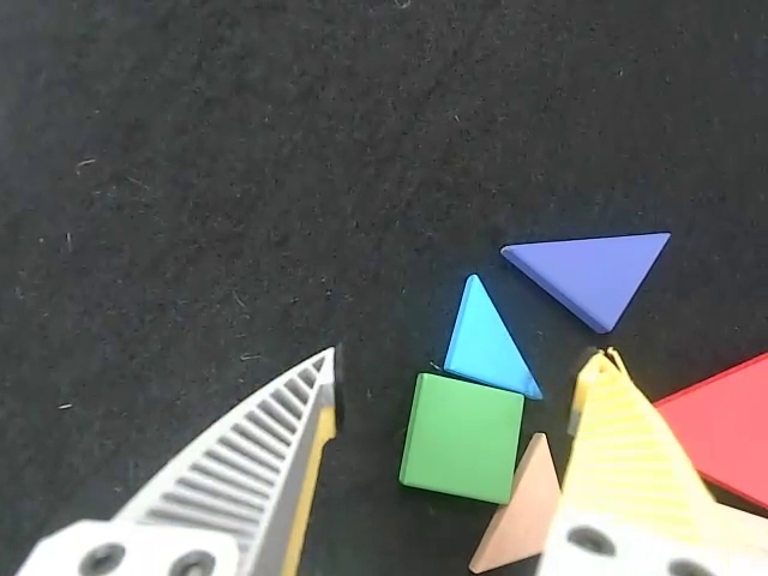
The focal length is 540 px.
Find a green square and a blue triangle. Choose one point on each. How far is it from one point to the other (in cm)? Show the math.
Green square: at (462, 436), depth ≈ 17.3 cm
Blue triangle: at (486, 342), depth ≈ 18.2 cm
Difference across the image ≈ 3.0 cm
Depth difference = 18.2 - 17.3 = 0.9 cm
Distance = sqrt(difference across the image^2 + depth difference^2) = sqrt(3.0^2 + 0.9^2) = 3.1 cm
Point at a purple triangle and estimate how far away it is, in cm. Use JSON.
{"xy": [591, 274], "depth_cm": 19.5}
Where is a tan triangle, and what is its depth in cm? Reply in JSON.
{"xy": [519, 510], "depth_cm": 17.3}
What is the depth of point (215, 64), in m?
0.193
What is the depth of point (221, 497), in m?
0.089
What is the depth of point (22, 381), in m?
0.162
